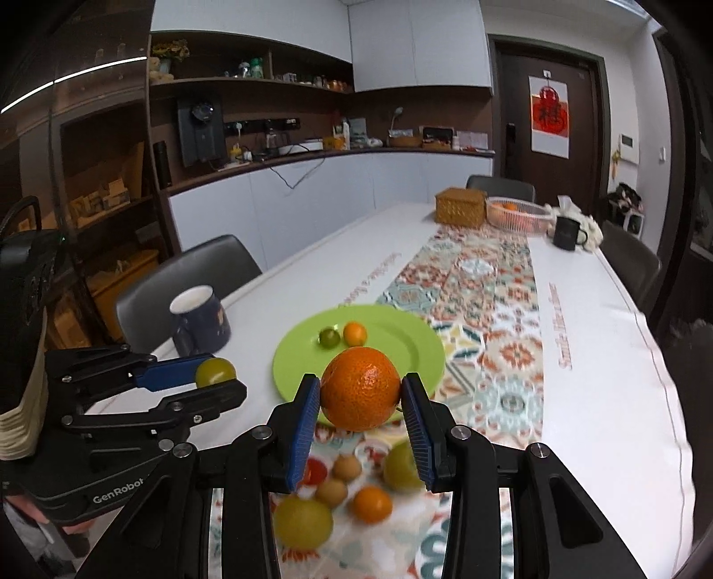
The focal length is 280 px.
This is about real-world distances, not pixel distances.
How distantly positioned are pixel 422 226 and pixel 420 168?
118.2 cm

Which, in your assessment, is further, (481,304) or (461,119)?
(461,119)

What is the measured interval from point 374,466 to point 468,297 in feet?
1.144

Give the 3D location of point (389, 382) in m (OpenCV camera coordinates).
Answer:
(0.013, 0.033, 0.117)

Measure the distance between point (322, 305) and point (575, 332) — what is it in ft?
1.493

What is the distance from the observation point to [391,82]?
1466 mm

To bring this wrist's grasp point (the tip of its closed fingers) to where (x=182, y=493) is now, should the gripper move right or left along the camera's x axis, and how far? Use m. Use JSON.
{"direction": "left", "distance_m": 0.046}

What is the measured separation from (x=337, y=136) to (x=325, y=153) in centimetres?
35.4

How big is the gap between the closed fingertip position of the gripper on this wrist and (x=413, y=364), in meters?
0.220

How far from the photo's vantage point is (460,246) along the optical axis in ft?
2.248

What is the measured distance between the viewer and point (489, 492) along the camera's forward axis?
51 millimetres

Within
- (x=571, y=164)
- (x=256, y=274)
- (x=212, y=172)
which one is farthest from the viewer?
(x=571, y=164)

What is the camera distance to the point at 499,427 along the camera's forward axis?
9.94 inches

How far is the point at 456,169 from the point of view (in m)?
1.646

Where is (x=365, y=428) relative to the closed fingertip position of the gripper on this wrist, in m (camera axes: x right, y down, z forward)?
(0.001, 0.020, -0.010)

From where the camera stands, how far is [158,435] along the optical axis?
0.084 meters

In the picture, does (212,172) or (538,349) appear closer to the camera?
(538,349)

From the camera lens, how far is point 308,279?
581 mm

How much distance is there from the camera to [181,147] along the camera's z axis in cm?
96.7

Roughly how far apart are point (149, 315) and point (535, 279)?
815 mm

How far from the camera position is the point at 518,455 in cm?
6.9

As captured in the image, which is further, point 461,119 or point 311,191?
point 461,119

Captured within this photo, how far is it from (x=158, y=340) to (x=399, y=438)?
47.2 centimetres

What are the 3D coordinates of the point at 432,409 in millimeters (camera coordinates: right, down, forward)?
(26, 37, 91)

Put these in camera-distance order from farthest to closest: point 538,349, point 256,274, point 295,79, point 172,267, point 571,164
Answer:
point 571,164
point 295,79
point 256,274
point 172,267
point 538,349

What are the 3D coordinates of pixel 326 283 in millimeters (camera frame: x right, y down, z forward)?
(-69, -46, 553)

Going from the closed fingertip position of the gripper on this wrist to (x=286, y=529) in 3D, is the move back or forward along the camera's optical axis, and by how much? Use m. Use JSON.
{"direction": "forward", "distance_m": 0.020}
